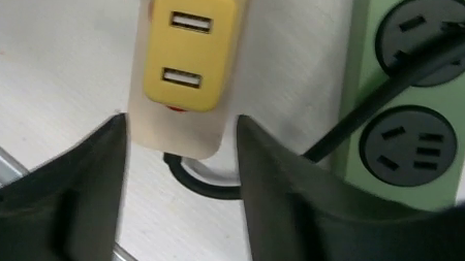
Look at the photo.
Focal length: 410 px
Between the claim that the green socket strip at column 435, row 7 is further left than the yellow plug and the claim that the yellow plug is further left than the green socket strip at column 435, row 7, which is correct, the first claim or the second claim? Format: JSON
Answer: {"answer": "the second claim"}
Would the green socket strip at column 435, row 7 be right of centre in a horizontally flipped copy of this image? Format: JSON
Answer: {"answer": "no"}
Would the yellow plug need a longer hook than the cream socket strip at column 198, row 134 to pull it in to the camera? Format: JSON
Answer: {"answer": "no"}
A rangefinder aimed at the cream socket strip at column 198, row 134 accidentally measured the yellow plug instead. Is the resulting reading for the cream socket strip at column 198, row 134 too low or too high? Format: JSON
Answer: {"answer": "too low"}
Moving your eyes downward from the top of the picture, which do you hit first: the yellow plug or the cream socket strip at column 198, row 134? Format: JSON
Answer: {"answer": "the yellow plug"}
